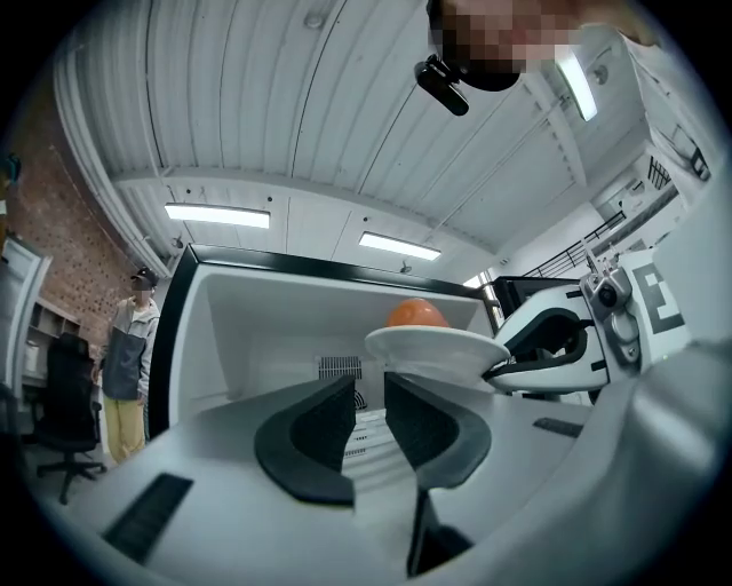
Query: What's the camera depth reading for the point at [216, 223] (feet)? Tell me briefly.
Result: 5.7 feet or so.
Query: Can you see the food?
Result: Yes
